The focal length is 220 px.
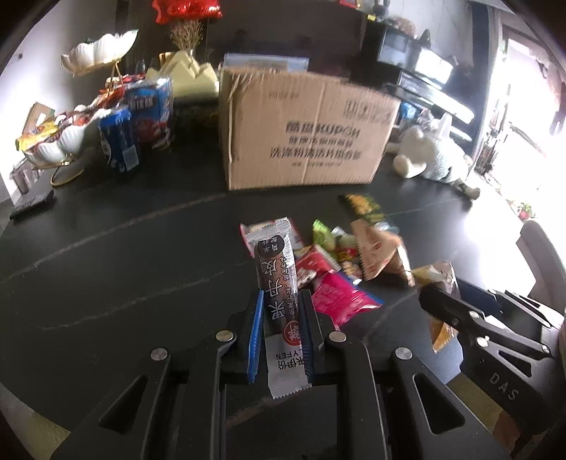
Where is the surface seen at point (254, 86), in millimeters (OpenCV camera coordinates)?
(-26, -155, 179)

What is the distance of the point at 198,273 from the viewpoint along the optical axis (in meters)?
0.194

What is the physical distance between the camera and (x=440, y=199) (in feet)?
1.200

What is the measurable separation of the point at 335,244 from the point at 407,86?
64.42 inches

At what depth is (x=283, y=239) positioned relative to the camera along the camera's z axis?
0.133m

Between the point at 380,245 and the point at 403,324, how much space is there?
3.36 inches

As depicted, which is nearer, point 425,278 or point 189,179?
point 425,278

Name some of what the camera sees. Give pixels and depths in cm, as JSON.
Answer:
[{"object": "black table", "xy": [123, 268], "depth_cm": 18.2}, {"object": "long dark brown snack bar", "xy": [278, 279], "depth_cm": 12.1}]

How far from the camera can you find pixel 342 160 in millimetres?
282

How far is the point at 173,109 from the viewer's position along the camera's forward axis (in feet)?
1.037

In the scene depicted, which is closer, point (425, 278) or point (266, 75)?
point (425, 278)

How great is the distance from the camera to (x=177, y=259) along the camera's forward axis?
200 mm

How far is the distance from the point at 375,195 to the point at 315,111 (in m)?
0.171

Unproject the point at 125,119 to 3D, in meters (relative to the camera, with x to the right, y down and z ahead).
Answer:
(-0.232, -0.181, 0.226)

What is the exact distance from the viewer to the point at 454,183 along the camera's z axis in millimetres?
433

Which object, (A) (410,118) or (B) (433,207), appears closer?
(B) (433,207)

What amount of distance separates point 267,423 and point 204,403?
0.117 m

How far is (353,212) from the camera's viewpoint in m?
0.282
